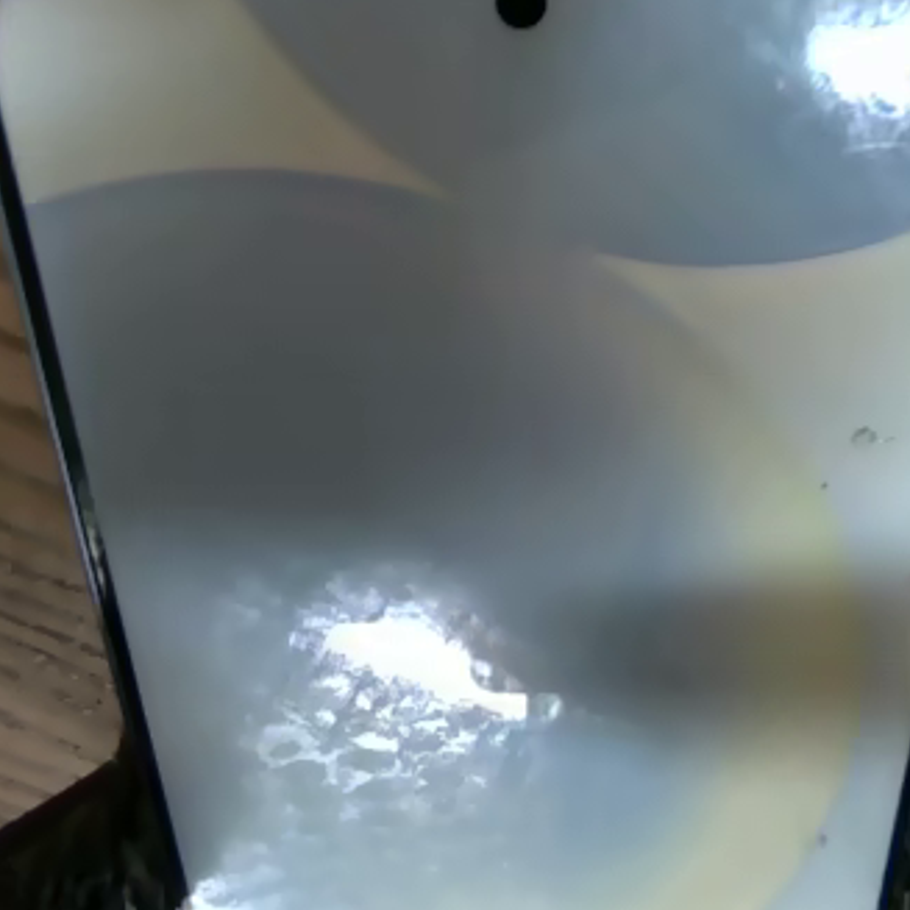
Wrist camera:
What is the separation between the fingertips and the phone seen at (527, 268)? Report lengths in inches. The fingertips are 2.2 inches from the phone seen at (527, 268).
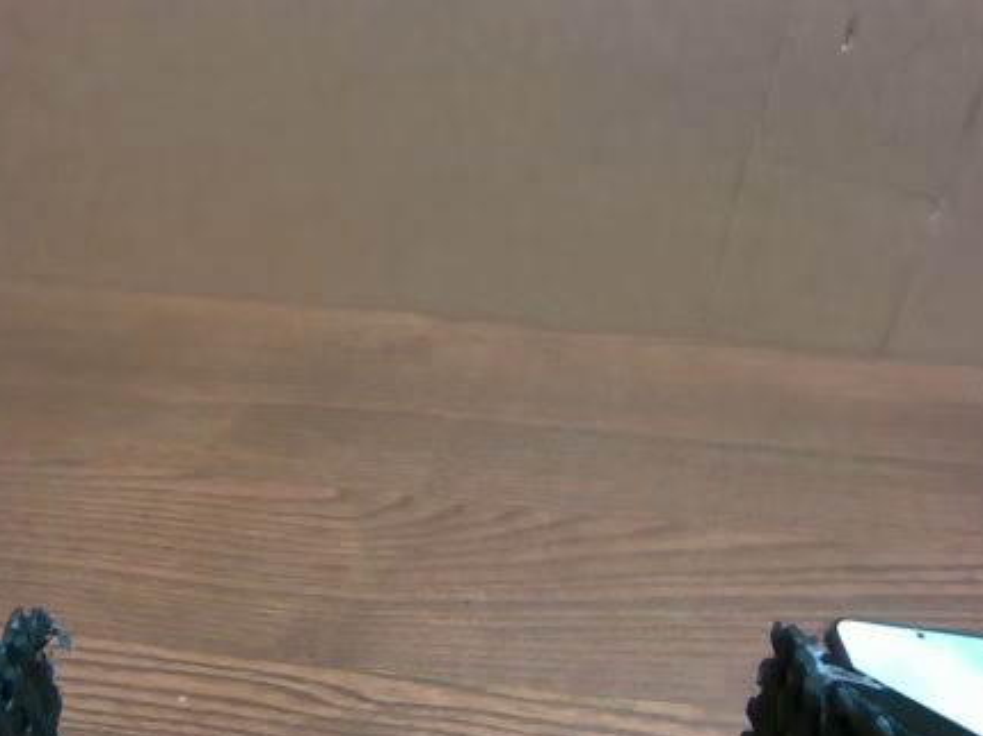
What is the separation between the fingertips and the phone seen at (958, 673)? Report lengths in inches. The fingertips are 12.6 inches from the phone seen at (958, 673).
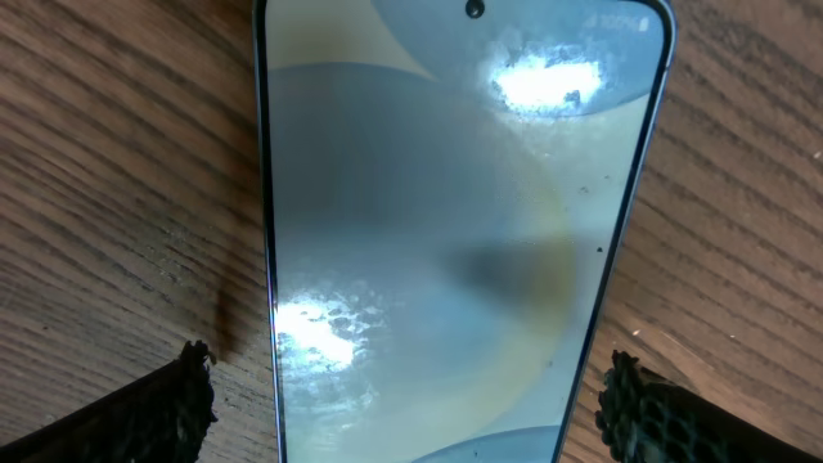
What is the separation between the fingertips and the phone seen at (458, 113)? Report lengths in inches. The fingertips are 2.3 inches from the phone seen at (458, 113).
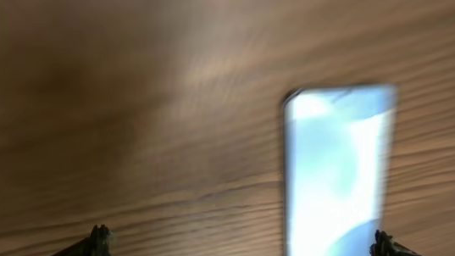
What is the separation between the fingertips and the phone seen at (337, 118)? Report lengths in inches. The fingertips are 4.7 inches from the phone seen at (337, 118).
